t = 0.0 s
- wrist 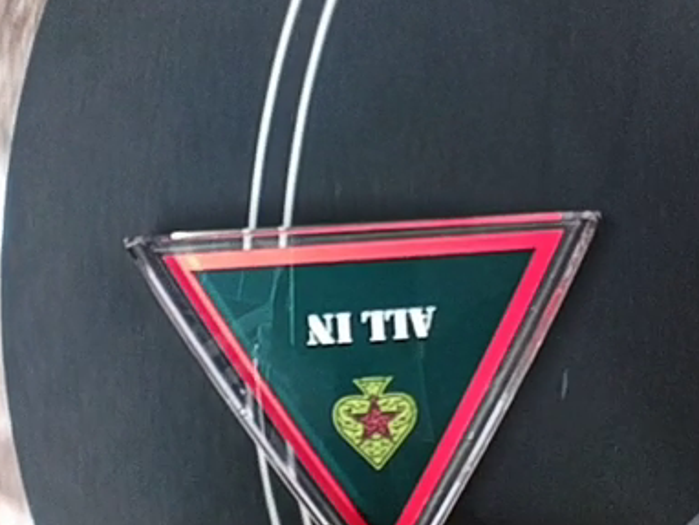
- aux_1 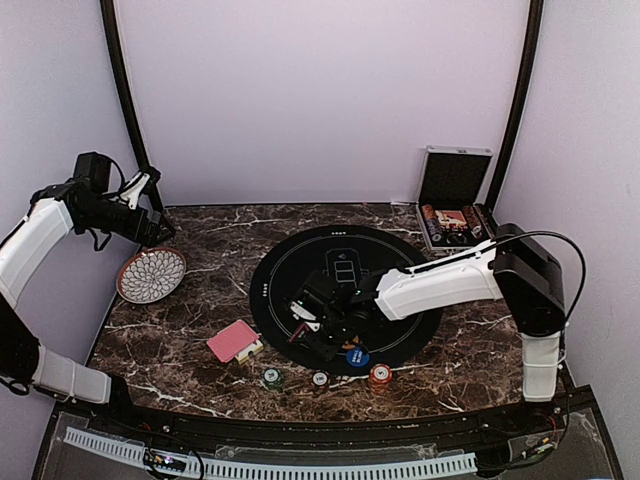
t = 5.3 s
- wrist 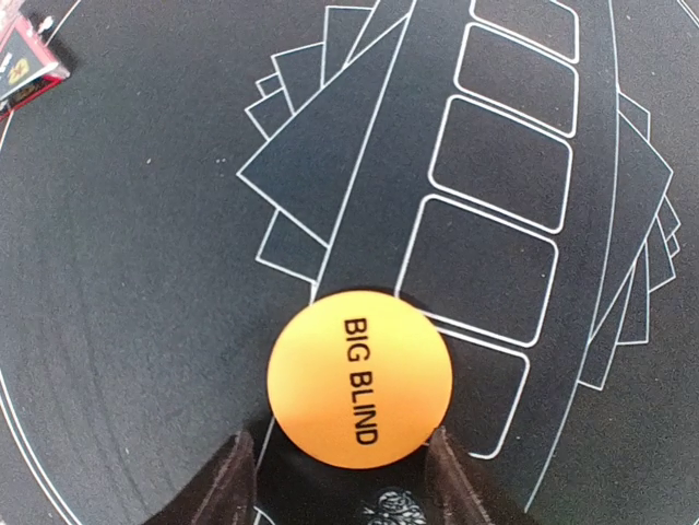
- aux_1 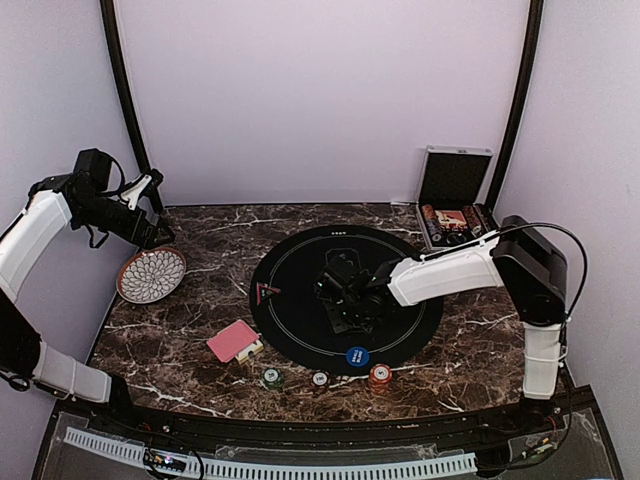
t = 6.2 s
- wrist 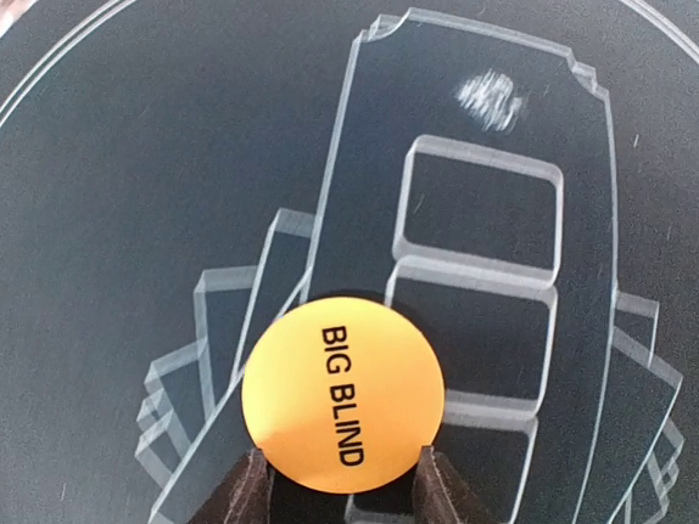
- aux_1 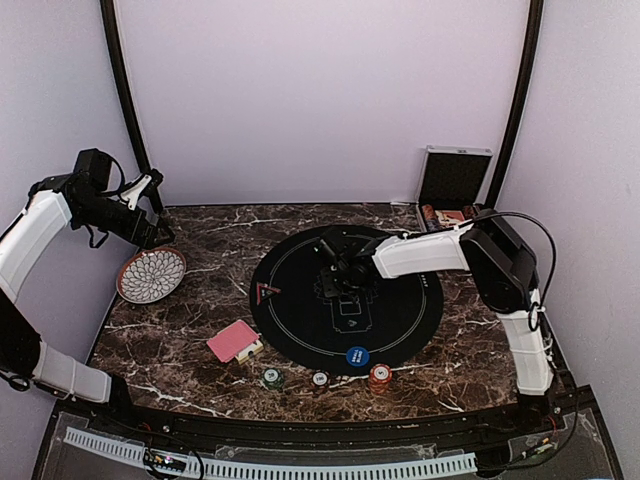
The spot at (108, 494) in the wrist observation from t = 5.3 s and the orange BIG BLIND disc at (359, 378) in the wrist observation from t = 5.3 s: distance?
Around 3.8in
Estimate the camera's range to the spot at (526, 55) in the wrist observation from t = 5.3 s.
Around 4.3in
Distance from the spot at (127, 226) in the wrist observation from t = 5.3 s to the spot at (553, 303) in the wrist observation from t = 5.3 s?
Around 5.2in
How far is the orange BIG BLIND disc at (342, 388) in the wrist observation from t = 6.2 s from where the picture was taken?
Around 3.7in
